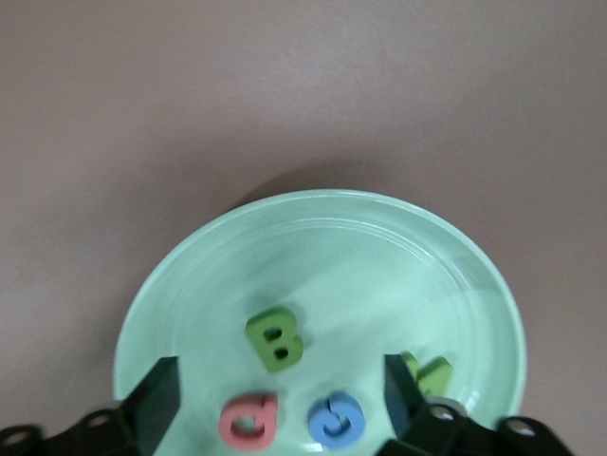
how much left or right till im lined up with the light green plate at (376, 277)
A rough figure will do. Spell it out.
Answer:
Right: five centimetres
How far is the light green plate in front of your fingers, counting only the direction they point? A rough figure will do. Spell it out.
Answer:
Three centimetres
